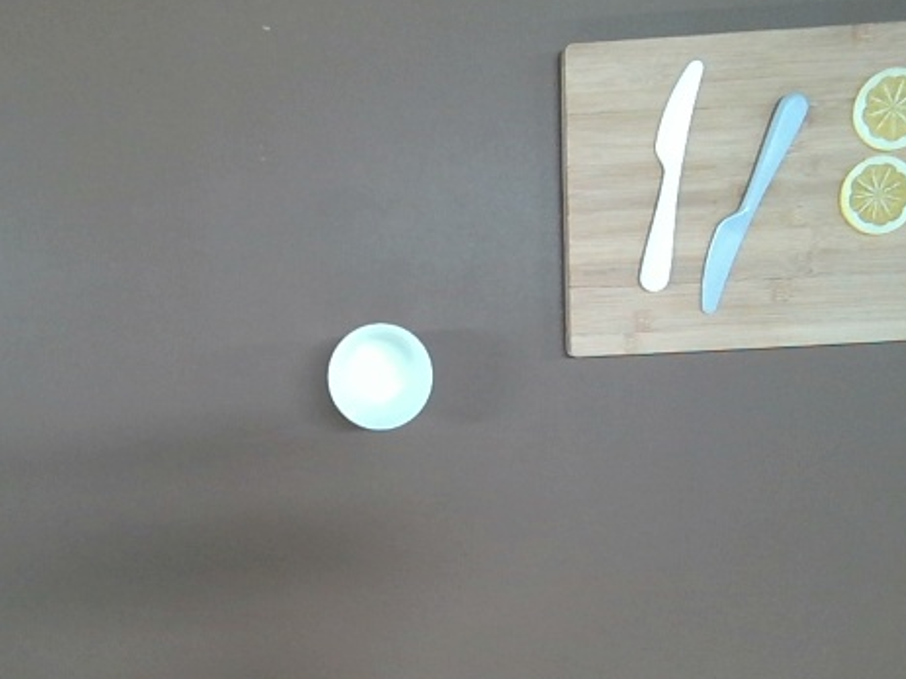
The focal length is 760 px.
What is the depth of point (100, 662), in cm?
67.9
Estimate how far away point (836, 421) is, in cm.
62.7
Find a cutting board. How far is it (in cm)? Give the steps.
Position in the image: (813, 280)
Endpoints: (774, 30), (790, 345)
Size in the image = sqrt((790 - 774)^2 + (345 - 30)^2) = 315 px
Real size ≈ 24.1 cm
Depth = focal length * real size / size in the image = 760 * 24.1 / 315 = 58.1 cm
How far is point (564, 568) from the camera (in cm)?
65.4
